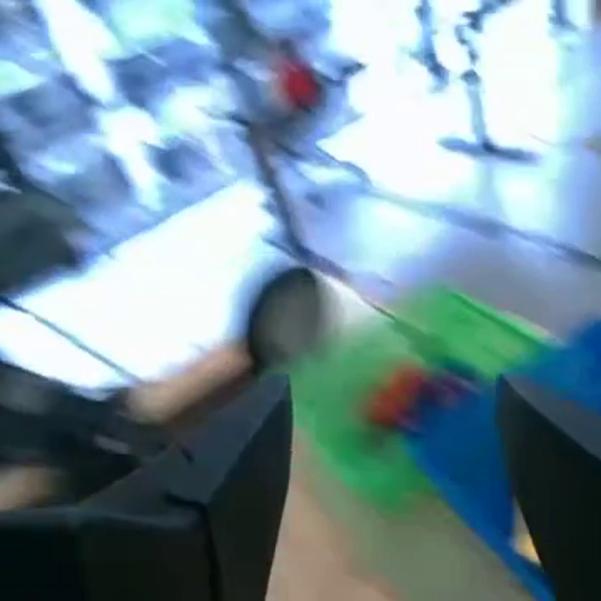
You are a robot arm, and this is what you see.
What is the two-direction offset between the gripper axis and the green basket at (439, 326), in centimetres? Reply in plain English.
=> Shift 5.4 cm to the right and 10.8 cm down.
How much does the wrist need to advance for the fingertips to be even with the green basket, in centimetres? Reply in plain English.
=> 28.1 cm ahead.
